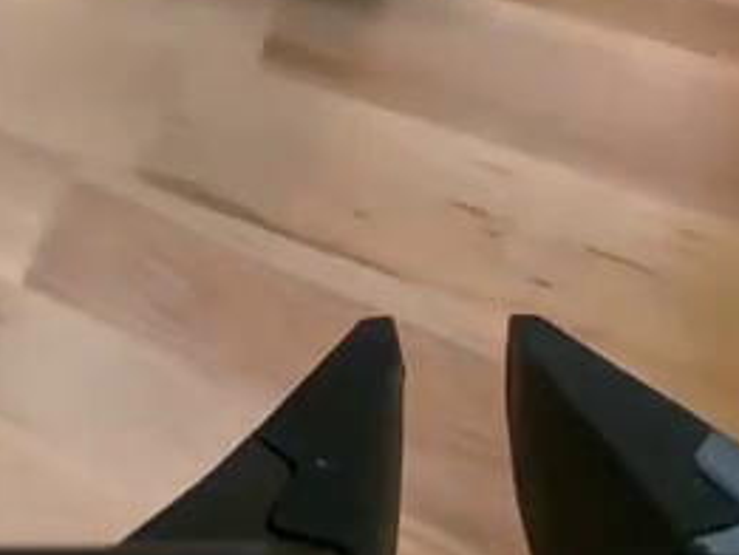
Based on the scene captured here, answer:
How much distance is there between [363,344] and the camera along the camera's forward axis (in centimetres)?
9.7

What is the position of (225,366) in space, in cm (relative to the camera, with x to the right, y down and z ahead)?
(-4.3, 2.6, 27.5)

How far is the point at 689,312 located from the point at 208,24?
0.573 feet

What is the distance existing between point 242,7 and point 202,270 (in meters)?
0.088

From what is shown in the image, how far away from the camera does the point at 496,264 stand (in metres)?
0.262

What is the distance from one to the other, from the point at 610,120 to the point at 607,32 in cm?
2.8

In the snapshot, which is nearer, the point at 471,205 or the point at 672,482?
the point at 672,482

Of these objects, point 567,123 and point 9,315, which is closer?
point 567,123

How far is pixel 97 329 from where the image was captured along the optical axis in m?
0.286

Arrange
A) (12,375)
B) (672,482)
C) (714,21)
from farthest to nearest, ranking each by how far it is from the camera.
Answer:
(12,375), (714,21), (672,482)

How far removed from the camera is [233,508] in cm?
6.4

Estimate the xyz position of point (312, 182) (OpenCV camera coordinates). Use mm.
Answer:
(-17, -29, 279)

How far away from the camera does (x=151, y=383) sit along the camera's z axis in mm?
279

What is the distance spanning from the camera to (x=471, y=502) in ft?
0.828

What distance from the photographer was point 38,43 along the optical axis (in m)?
0.310

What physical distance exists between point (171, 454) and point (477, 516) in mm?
90

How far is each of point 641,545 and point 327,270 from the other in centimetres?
20.9

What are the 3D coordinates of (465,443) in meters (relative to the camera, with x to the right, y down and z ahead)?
(0.026, 0.045, 0.255)

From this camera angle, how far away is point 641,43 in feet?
0.869

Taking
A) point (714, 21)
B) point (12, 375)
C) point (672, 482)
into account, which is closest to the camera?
point (672, 482)

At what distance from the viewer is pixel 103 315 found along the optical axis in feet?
0.938

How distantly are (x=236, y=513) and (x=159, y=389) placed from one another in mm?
222

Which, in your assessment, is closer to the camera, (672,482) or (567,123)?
(672,482)
